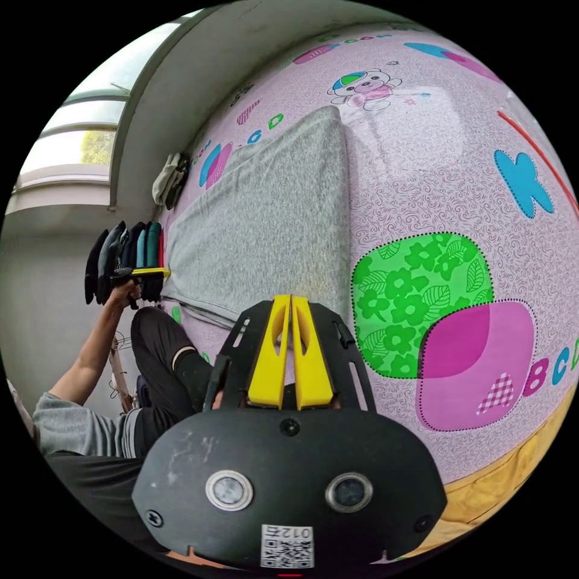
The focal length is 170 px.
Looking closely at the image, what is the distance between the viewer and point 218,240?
0.996ft

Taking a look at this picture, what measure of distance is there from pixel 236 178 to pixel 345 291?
0.917 feet

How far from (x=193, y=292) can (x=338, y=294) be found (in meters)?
0.349

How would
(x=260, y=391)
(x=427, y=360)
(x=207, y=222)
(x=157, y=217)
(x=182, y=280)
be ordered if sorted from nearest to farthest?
1. (x=260, y=391)
2. (x=427, y=360)
3. (x=207, y=222)
4. (x=182, y=280)
5. (x=157, y=217)

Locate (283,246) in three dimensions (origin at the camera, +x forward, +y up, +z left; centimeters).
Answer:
(20.8, 6.1, 1.0)

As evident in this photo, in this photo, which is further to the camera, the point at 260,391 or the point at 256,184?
the point at 256,184

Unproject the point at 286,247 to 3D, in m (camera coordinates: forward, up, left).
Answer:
(0.205, 0.058, 0.006)

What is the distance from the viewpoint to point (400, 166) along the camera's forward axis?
0.125m

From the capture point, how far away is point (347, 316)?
17.2 cm

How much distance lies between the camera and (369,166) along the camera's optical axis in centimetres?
14.7

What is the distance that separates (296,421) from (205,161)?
2.410 ft

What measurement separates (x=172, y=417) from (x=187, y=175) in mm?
941

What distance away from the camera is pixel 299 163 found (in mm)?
179

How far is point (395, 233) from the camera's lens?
0.139 meters

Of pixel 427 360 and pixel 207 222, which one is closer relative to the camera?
pixel 427 360

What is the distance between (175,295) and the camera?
449 millimetres

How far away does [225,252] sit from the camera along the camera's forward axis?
28.6 cm

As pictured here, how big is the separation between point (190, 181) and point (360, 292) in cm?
77.8

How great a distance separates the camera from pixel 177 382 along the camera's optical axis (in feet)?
1.173

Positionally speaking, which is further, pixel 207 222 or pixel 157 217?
pixel 157 217

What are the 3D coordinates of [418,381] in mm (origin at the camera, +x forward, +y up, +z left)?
(125, -86, -127)

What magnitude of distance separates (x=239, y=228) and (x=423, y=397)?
33.9 centimetres

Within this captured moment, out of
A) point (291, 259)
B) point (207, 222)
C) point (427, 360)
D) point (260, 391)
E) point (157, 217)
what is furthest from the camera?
point (157, 217)
